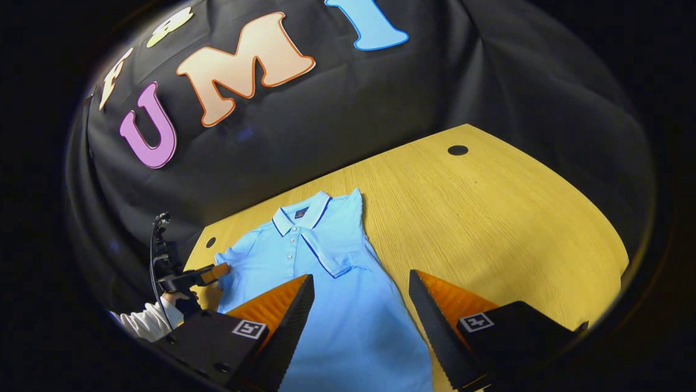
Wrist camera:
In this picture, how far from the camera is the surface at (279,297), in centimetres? Depth: 11 centimetres.
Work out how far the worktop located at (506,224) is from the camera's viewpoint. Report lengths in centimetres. 25 centimetres from the camera.
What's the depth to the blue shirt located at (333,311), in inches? Roughly 10 inches from the viewpoint.
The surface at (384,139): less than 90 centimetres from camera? Yes.
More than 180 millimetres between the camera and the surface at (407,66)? Yes.
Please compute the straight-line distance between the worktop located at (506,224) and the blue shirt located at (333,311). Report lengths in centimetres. The distance is about 32 centimetres.
